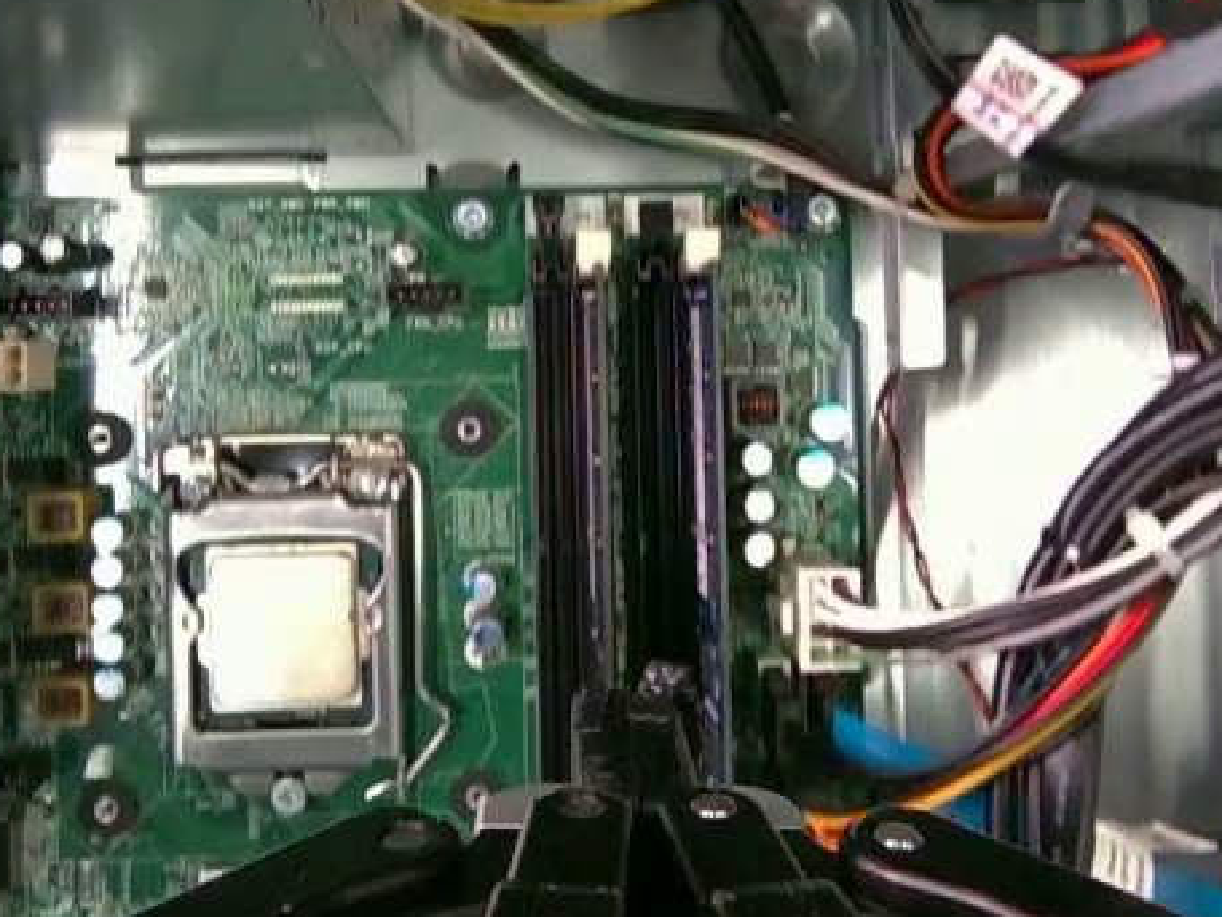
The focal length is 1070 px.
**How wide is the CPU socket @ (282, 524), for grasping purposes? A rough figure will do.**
The CPU socket @ (282, 524) is roughly 46 mm across.

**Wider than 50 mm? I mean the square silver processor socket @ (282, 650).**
no

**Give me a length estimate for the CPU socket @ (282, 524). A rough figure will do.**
The estimate for the length of the CPU socket @ (282, 524) is 66 mm.

